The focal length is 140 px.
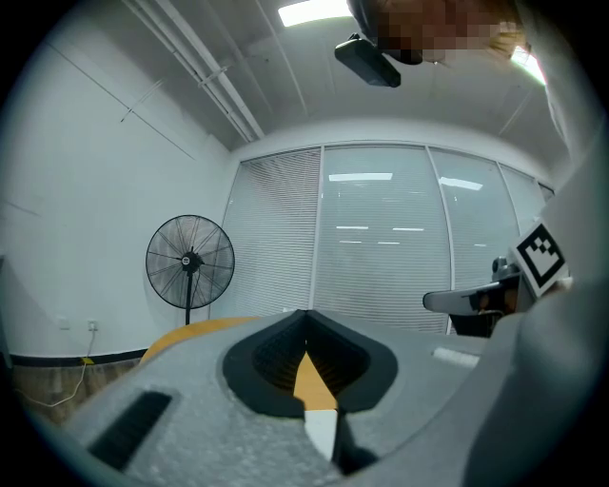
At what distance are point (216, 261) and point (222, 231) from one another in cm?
26.7

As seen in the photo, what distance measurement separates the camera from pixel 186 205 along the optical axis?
3.862ft

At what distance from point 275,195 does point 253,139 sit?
1072 mm

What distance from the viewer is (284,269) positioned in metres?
1.166

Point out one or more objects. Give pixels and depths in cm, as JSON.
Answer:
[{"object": "pedestal fan", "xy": [189, 262], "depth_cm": 98.1}]

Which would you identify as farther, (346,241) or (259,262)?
(259,262)

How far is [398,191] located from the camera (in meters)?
1.062

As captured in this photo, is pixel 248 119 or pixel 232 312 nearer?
pixel 232 312

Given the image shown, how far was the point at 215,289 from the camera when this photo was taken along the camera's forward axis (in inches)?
42.71

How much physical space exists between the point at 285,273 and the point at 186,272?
845 mm

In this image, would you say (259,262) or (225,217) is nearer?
(259,262)

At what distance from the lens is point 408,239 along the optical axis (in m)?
0.964

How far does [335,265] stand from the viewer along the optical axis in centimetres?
107.1

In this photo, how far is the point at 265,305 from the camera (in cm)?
113.1

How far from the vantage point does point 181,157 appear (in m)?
1.065

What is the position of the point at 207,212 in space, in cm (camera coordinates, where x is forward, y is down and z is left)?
(142.2, -31.8, 109.4)

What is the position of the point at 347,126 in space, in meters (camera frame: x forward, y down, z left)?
(1.339, -1.294, -0.485)

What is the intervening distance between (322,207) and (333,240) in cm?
30.3
